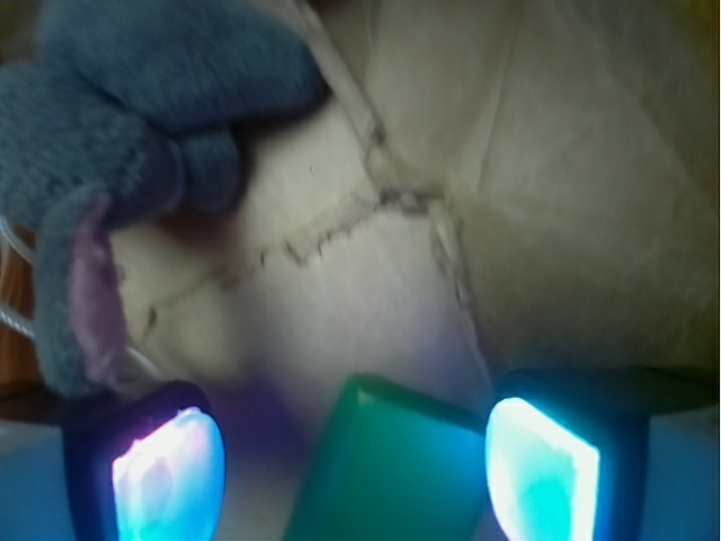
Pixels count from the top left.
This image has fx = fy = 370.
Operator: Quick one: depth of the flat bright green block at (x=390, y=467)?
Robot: It's 6.0 centimeters away.
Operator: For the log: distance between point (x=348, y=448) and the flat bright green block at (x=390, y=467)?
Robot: They're about 0.7 centimeters apart.
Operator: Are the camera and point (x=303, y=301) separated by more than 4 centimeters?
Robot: Yes.
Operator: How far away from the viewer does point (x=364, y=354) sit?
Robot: About 7.7 centimeters.
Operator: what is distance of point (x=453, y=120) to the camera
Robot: 7.6 centimeters.
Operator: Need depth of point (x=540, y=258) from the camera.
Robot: That's 7.2 centimeters.
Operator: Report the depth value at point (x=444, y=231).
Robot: 7.5 centimeters.
